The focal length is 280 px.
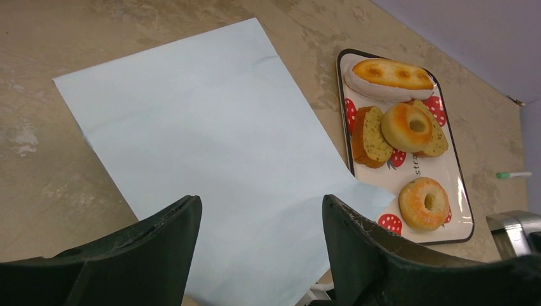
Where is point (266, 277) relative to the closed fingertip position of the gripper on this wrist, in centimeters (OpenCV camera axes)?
(0.1, 7.9, 8.3)

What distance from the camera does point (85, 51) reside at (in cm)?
34.2

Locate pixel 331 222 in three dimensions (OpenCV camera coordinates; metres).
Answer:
(0.026, 0.031, 0.127)

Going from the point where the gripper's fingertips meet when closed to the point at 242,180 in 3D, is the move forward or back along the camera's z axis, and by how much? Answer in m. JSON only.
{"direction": "forward", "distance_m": 0.112}

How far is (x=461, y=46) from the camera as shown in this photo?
2.161 ft

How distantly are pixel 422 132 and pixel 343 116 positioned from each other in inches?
5.12

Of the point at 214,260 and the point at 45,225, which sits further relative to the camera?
the point at 45,225

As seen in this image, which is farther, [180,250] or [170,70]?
[170,70]

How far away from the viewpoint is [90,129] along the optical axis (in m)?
0.229

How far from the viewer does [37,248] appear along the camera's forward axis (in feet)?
0.891

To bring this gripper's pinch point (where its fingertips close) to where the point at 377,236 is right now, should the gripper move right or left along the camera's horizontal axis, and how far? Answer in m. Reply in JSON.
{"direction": "right", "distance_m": 0.041}

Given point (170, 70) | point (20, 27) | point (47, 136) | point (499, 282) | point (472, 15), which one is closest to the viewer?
point (499, 282)

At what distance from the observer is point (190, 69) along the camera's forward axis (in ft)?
0.891

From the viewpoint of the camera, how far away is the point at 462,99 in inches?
24.85

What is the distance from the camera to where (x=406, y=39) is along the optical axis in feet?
2.021

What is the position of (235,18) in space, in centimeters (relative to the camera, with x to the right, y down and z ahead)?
(-6.3, -22.6, 44.8)

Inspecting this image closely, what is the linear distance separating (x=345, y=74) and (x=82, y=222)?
439 millimetres

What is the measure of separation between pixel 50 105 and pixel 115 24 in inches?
5.47

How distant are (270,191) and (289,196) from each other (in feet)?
0.066

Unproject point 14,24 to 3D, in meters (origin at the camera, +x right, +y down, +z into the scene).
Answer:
(-0.305, -0.154, 0.321)

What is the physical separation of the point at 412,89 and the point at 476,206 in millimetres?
273

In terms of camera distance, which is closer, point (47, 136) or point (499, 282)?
point (499, 282)

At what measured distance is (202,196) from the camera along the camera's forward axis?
24.3 centimetres

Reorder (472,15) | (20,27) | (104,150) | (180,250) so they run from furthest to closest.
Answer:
(472,15), (20,27), (104,150), (180,250)

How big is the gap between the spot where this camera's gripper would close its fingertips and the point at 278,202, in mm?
120

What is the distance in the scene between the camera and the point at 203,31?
41.7 cm

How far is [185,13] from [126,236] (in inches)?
16.42
